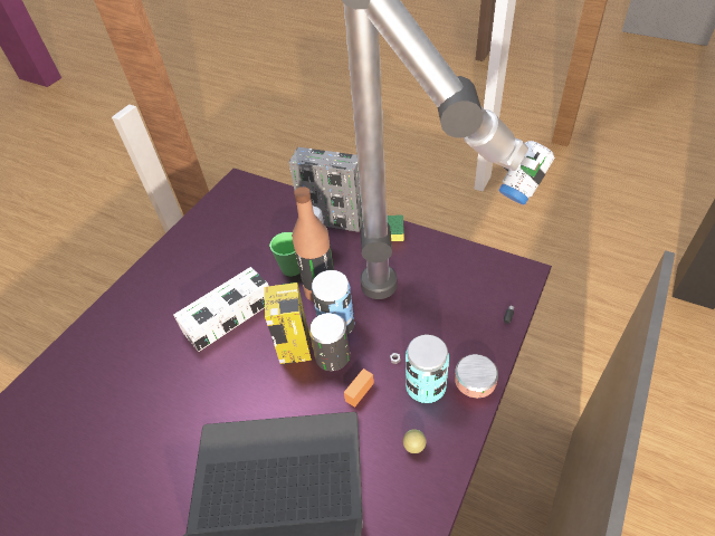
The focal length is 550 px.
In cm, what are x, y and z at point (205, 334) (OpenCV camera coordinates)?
(-32.4, 14.2, 118.6)

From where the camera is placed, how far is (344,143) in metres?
2.905

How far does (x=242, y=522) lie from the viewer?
0.949 metres

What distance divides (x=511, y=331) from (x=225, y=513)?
668 millimetres

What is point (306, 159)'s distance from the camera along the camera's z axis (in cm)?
130.7

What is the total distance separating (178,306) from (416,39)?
82.5 cm

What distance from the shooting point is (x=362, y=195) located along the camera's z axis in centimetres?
106.5

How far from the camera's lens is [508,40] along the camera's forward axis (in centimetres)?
211.5

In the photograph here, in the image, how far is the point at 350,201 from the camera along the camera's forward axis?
134.2 cm

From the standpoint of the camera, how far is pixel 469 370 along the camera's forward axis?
3.559 feet

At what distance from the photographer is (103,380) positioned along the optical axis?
117.5 cm

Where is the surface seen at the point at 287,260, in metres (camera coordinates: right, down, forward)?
(-0.161, -0.017, 1.277)

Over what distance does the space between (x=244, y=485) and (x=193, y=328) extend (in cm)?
34.0

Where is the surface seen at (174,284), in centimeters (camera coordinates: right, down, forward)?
(-43.7, 3.9, 134.0)

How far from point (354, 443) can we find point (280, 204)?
2.364 ft

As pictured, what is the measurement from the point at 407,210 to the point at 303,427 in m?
1.615

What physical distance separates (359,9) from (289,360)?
691mm

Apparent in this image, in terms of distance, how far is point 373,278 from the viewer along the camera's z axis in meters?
1.236
